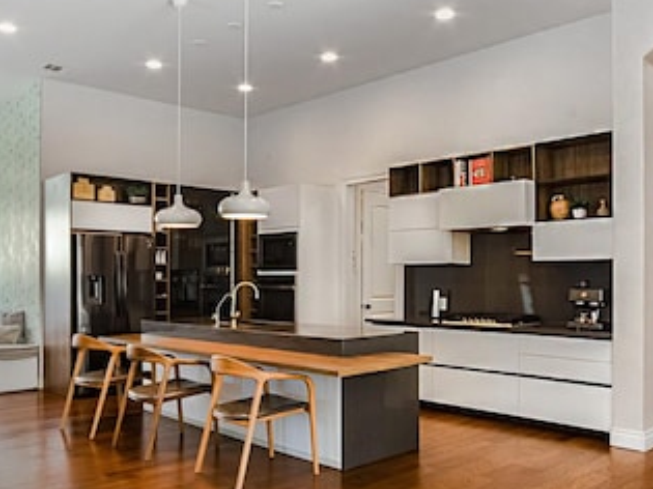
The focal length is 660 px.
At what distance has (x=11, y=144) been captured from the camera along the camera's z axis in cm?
819

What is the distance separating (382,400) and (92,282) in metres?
3.79

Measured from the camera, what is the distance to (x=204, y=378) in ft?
17.9

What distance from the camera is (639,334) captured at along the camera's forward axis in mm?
4494

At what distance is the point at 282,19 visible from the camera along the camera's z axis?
5.64 meters

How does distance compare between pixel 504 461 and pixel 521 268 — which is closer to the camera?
pixel 504 461

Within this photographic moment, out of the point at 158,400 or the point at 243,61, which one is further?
the point at 243,61

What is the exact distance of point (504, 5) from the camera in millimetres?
5297

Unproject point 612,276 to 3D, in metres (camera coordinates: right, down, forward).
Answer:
(2.20, 0.25, 5.01)

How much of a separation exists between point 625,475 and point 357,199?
4.52 metres

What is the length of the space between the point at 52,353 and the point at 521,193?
16.6ft

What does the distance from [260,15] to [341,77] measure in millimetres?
1895

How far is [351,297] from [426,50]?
285 centimetres

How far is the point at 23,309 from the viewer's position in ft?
25.2

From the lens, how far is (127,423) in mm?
5541

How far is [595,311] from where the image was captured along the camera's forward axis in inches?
210

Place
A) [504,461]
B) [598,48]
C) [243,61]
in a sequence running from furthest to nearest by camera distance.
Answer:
[243,61] → [598,48] → [504,461]

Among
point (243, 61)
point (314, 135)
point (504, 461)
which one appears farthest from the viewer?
point (314, 135)

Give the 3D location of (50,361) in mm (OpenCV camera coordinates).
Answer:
(-2944, 1262, 7115)

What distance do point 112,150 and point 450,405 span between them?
4.91 meters

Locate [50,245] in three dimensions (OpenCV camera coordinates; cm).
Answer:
(-297, 2, 725)

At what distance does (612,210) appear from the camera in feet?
15.9

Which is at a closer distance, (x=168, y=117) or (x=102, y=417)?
(x=102, y=417)
